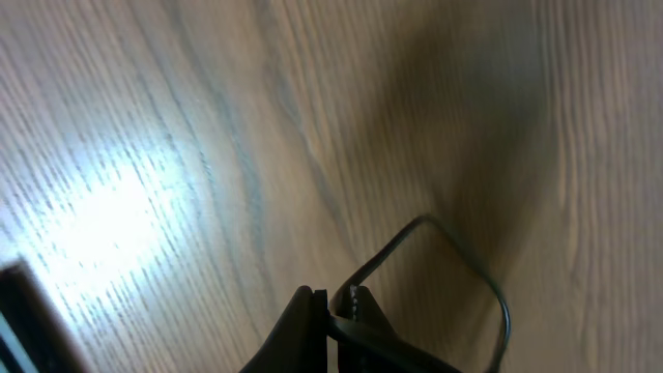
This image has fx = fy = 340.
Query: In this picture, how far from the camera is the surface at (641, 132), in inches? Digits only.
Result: 11.3
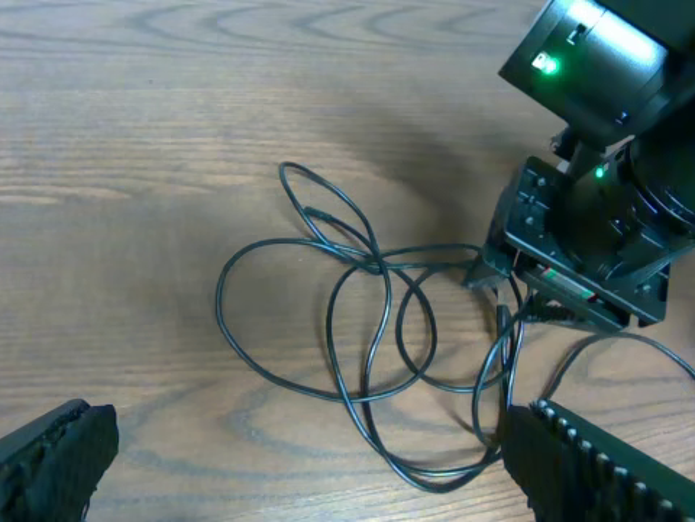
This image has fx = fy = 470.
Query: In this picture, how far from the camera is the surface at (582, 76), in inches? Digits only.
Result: 7.6
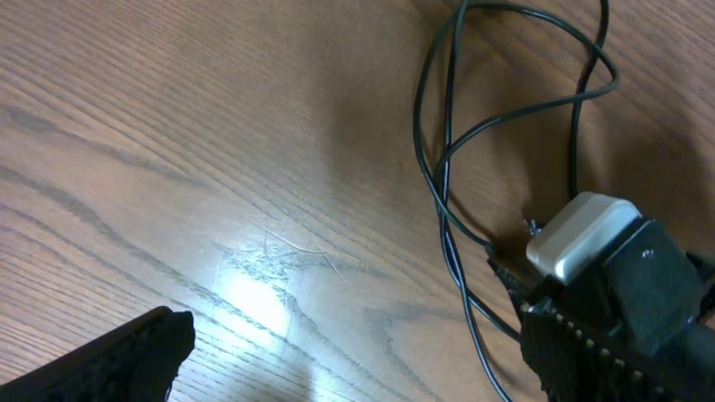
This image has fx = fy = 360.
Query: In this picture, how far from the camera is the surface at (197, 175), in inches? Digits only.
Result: 10.2
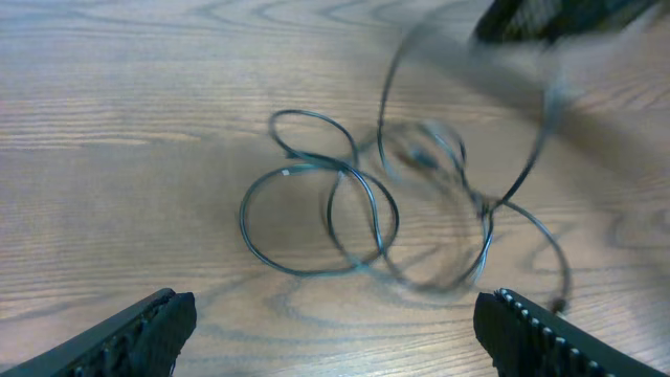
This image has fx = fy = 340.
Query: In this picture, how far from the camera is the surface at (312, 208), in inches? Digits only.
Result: 16.3
